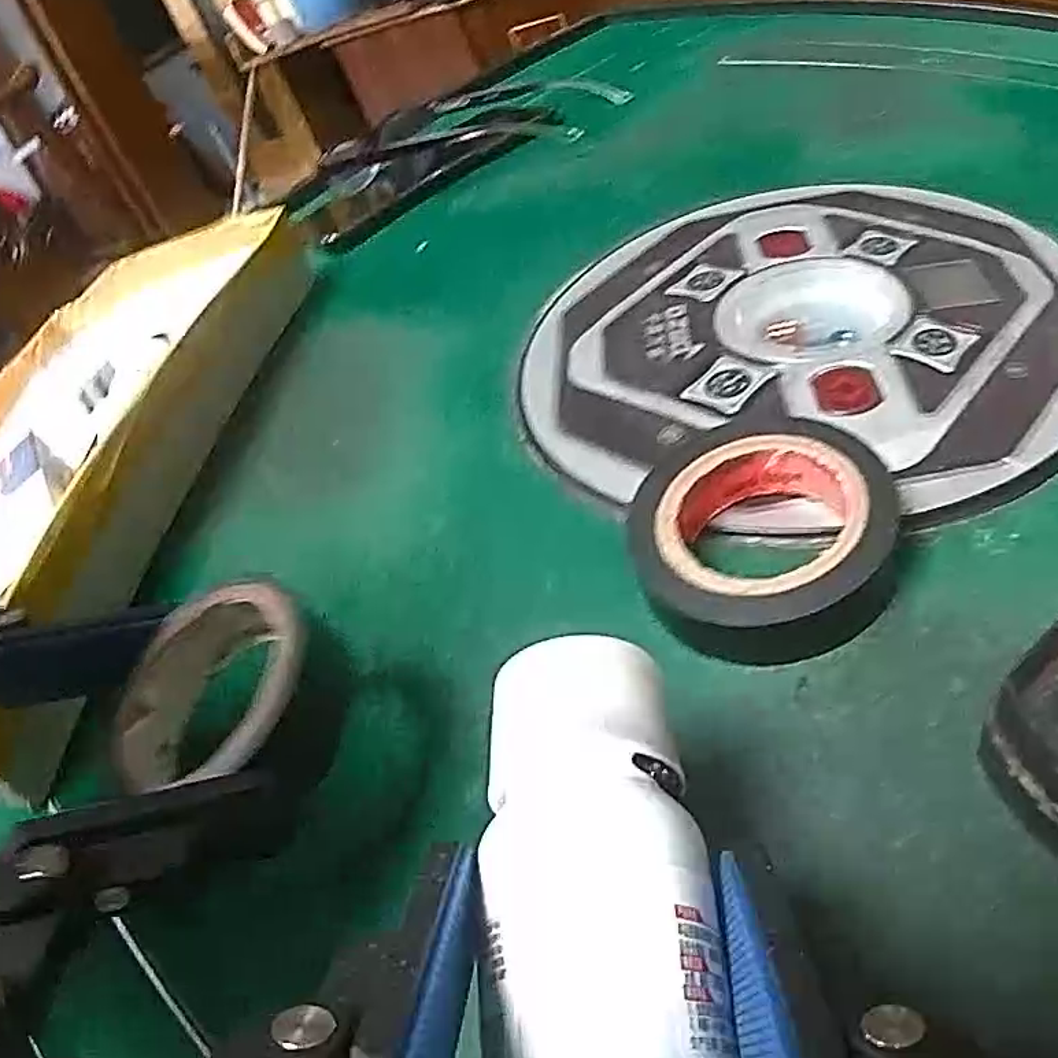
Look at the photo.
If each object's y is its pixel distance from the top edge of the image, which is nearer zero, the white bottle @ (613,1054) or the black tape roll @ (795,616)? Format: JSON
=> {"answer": "the black tape roll"}
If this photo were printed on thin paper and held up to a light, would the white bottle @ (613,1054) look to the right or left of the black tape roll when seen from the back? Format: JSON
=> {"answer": "right"}
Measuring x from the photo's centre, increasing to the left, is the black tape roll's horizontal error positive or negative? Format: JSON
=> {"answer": "negative"}
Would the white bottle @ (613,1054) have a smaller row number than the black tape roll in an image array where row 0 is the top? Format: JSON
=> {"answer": "no"}
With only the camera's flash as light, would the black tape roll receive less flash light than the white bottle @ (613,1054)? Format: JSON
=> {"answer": "yes"}
